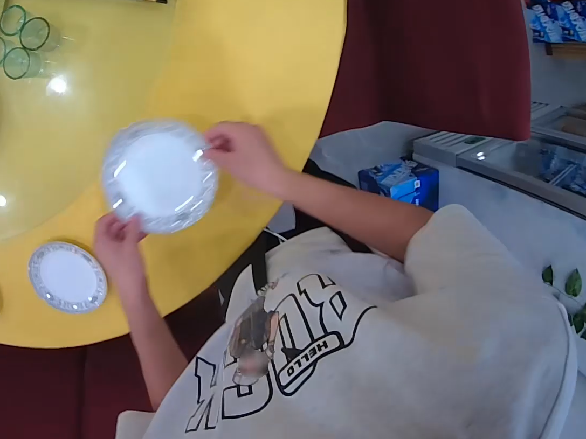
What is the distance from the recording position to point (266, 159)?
1.368 feet

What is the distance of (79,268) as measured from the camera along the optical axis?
54.9 cm

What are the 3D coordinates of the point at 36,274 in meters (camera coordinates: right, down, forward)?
(-0.506, 0.134, 0.519)

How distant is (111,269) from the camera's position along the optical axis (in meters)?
0.425

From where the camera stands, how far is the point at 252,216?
2.085 ft

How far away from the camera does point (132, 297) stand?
1.388 ft

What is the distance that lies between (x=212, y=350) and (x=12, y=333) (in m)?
0.554

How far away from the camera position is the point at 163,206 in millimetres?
468

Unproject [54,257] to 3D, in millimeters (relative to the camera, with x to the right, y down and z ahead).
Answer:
(-459, 93, 526)

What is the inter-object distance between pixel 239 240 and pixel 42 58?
1.622 feet

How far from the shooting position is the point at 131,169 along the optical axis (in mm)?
447

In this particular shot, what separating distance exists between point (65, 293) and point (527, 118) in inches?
40.82

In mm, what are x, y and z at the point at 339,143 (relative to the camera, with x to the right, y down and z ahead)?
(227, -352, 1537)

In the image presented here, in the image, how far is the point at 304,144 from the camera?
61.3 centimetres

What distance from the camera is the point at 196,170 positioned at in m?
0.454
